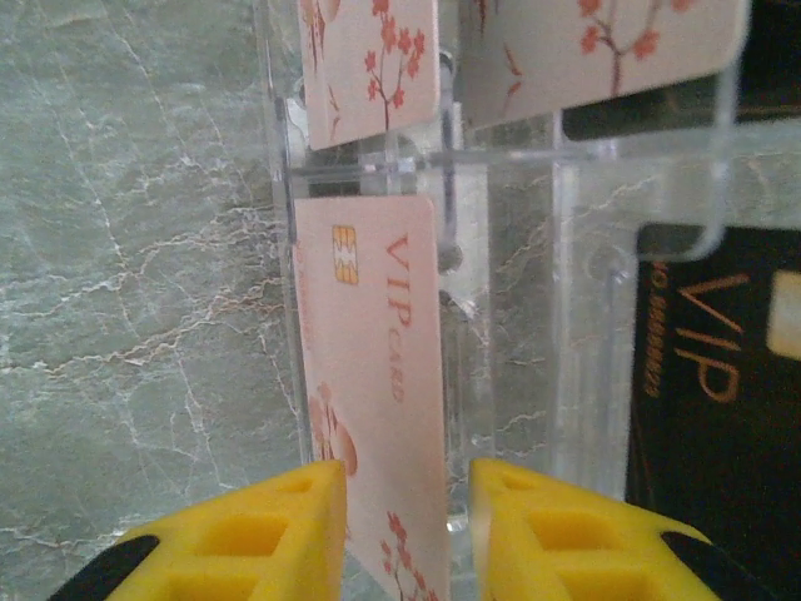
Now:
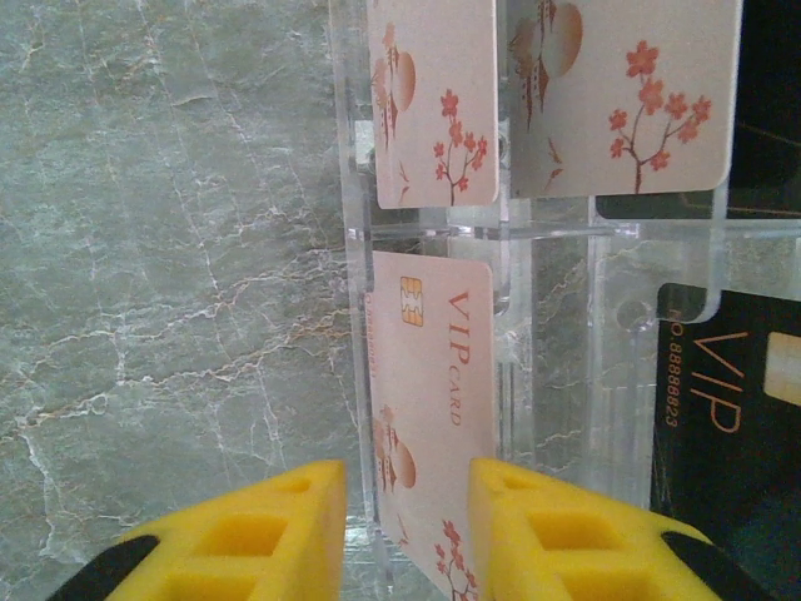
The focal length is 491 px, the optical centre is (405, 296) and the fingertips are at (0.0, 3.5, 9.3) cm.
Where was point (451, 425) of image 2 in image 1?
[392, 401]
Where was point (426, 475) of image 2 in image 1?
[368, 460]
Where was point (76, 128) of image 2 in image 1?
out of view
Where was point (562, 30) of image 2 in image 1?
out of view
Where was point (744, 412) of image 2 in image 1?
[741, 375]
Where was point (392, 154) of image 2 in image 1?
[321, 79]
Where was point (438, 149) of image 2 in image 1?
[370, 60]
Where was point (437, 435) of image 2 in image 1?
[378, 413]
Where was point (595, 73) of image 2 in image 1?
out of view
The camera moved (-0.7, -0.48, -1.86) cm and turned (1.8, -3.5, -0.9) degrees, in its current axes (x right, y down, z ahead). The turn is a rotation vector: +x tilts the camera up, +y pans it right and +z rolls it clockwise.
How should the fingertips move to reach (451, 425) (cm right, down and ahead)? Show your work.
Same point in image 1: (392, 401)
Lens distortion: small
With the camera's turn undone = (392, 401) rotated by (-1.8, 3.5, 0.9) degrees = (420, 417)
Disparity in x = 420 - 451 = -31 px
Pixels from centre = 420 - 405 = 15 px
Depth = (focal length * move right - pixels from centre * move ahead) / disparity = (491 * (-0.7) - 15 * (-1.86)) / (-31) = (-343.7 - (-27.9)) / (-31) = -315.8 / (-31) = 10.2 cm
Right of the camera = (x - centre x) * depth / focal length = (451 - 405) * 10.2 / 491 = 1.0 cm
Down from the camera = (y - centre y) * depth / focal length = (425 - 296) * 10.2 / 491 = 2.7 cm
From the fingertips = (right, down, depth) - fingertips = (1.0, 2.7, 10.2) - (0.0, 3.5, 9.3) = (1.0, -0.8, 0.9) cm
Between the fingers? maybe
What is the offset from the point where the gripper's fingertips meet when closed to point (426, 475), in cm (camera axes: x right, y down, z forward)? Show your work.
Same point in image 1: (368, 460)
Lens distortion: small
With the camera's turn undone = (368, 460) rotated by (-1.8, 3.5, 0.9) degrees = (395, 476)
Disparity in x = 395 - 426 = -31 px
Pixels from centre = 395 - 405 = -10 px
Depth = (focal length * move right - pixels from centre * move ahead) / disparity = (491 * (-0.7) - (-10) * (-1.86)) / (-31) = (-343.7 - 18.6) / (-31) = -362.3 / (-31) = 11.7 cm
Right of the camera = (x - centre x) * depth / focal length = (426 - 405) * 11.7 / 491 = 0.5 cm
Down from the camera = (y - centre y) * depth / focal length = (475 - 296) * 11.7 / 491 = 4.3 cm
From the fingertips = (right, down, depth) - fingertips = (0.5, 4.3, 11.7) - (0.0, 3.5, 9.3) = (0.5, 0.8, 2.4) cm
Between the fingers? no
